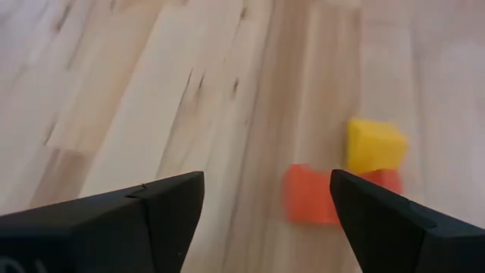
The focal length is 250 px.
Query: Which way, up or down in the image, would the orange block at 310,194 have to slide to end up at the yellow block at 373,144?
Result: up
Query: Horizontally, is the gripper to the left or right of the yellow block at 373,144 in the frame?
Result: left
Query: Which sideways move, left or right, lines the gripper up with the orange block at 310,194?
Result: right
